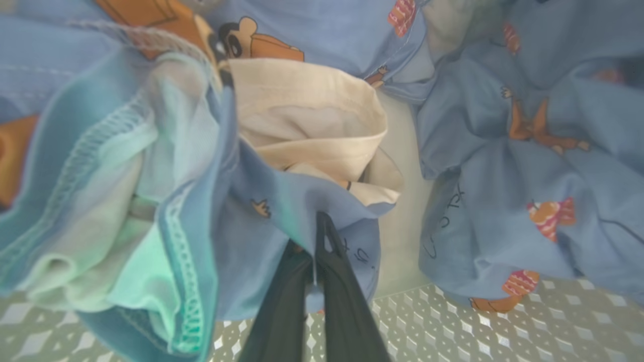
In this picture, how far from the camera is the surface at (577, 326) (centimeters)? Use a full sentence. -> Judging by eye, the surface at (577, 326) is 13.0 cm from the camera.
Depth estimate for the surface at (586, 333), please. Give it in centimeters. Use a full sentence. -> Judging by eye, the surface at (586, 333) is 12.5 cm from the camera.
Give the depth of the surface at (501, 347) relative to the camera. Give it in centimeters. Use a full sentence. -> In camera coordinates, the surface at (501, 347) has a depth of 13.8 cm.
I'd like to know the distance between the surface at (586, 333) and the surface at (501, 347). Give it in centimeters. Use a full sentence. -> distance from the surface at (586, 333) to the surface at (501, 347) is roughly 4.4 cm
